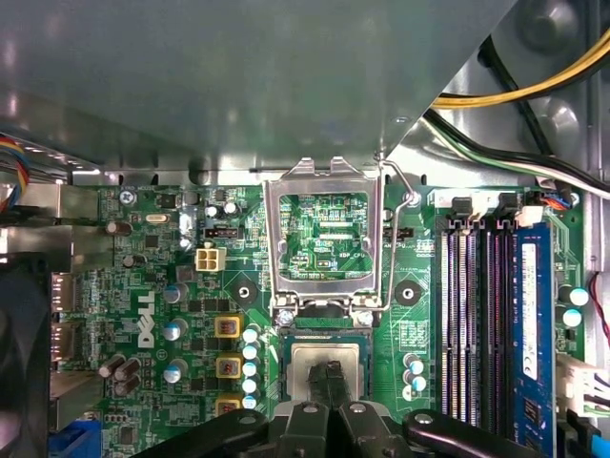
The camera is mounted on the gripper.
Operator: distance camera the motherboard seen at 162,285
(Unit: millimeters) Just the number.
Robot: 177
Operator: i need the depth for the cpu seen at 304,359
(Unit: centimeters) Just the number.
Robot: 16.8
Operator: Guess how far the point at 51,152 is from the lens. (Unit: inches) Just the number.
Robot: 5.8
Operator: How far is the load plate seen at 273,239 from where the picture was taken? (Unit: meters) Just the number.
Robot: 0.156
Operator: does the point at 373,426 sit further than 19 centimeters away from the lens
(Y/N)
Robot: N
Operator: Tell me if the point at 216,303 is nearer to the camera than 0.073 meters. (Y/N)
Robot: N
